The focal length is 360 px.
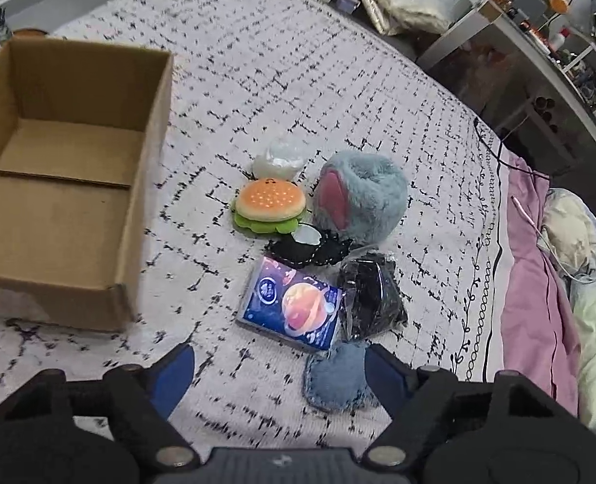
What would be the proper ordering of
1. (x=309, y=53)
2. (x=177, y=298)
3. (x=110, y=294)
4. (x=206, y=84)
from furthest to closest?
(x=309, y=53), (x=206, y=84), (x=177, y=298), (x=110, y=294)

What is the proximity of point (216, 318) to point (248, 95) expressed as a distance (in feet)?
0.841

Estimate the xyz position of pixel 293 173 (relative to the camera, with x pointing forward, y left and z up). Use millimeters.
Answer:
(319, 4, 61)

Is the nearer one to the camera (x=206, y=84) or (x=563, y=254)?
(x=206, y=84)

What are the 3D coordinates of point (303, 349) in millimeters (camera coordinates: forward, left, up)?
(271, -4, -83)

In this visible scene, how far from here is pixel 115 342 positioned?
218 mm

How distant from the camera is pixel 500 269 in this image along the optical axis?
453 millimetres

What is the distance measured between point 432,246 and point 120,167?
31.9cm

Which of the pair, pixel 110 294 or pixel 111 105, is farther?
pixel 111 105

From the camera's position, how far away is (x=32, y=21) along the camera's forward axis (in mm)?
854

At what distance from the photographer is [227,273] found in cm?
27.4

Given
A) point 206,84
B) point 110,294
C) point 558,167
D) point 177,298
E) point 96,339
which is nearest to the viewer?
point 110,294

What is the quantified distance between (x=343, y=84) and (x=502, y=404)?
50.0 centimetres

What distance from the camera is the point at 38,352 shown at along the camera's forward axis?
7.42 inches

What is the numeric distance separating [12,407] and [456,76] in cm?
112.8

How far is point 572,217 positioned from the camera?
0.559 m

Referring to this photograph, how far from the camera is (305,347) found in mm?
270

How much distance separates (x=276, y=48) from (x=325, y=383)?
0.442m

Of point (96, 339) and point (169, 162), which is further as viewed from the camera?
point (169, 162)

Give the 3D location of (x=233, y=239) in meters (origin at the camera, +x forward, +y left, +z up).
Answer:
(0.296, 0.053, 0.002)

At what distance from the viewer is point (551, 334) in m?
0.427

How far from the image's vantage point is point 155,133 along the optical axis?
226mm

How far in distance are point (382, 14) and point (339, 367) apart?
82.5 centimetres
